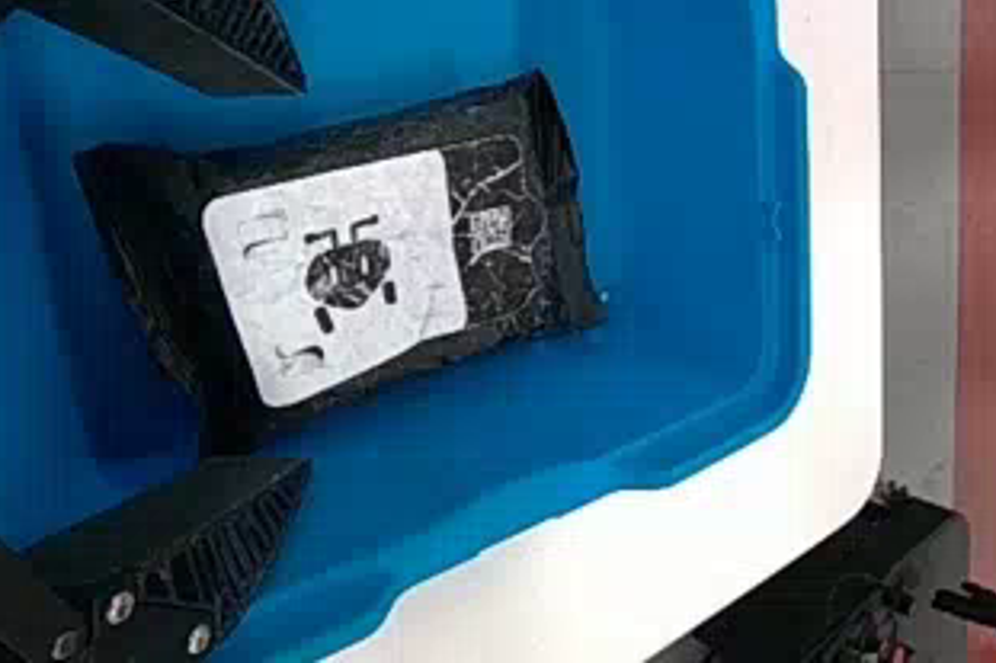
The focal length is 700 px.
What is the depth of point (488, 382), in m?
0.24
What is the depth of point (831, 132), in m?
0.38
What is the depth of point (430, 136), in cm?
20.1
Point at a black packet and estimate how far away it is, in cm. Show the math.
Position in the image: (344, 254)
Edges: (138, 312), (571, 154)
Apparent size = sqrt((571 - 138)^2 + (312 - 154)^2) = 461 px
Real size: about 13.3 cm
Depth = focal length * real size / apparent size = 700 * 13.3 / 461 = 20.2 cm
